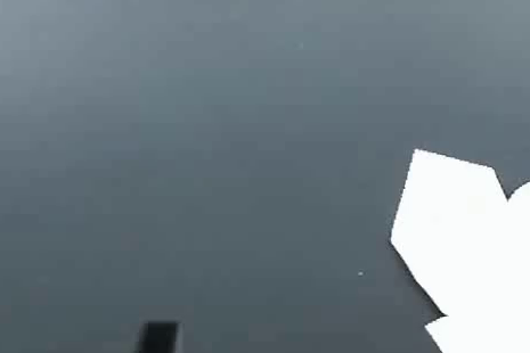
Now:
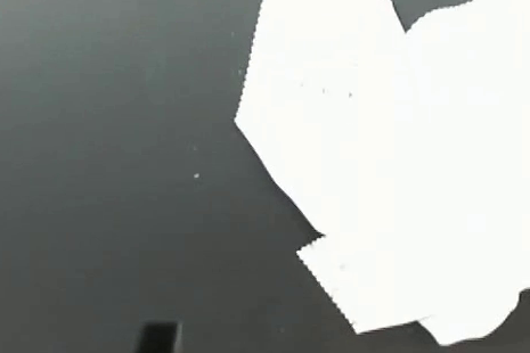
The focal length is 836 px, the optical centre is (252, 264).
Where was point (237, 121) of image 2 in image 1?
[391, 240]
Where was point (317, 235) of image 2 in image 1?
[441, 315]
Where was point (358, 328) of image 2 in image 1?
out of view
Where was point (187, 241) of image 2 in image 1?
[351, 317]
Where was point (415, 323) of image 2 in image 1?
out of view
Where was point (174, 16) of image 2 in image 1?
[352, 172]
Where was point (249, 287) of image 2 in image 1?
[391, 348]
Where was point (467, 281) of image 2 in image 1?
out of view
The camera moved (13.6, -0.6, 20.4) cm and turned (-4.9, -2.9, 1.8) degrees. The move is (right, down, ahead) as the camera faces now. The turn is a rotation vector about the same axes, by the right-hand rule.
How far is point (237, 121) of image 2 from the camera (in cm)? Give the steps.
Same point in image 1: (391, 240)
Lens distortion: small
Without the rotation = (391, 240) rotated by (4.9, 2.9, -1.8) degrees = (434, 162)
Disparity in x = 434 − 237 = 197 px
Pixels from centre = 434 − 252 = 182 px
Depth = (focal length × move right − pixels from centre × move ahead) / disparity = (836 × 13.6 − 182 × 20.4) / 197 = (11369.6 − 3712.8) / 197 = 7656.8 / 197 = 38.9 cm
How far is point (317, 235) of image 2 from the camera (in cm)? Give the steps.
Same point in image 1: (441, 315)
Lens distortion: small
Without the rotation = (441, 315) rotated by (4.9, 2.9, -1.8) degrees = (486, 237)
Disparity in x = 486 − 317 = 169 px
Pixels from centre = 486 − 252 = 234 px
Depth = (focal length × move right − pixels from centre × move ahead) / disparity = (836 × 13.6 − 234 × 20.4) / 169 = (11369.6 − 4773.6) / 169 = 6596 / 169 = 39.0 cm
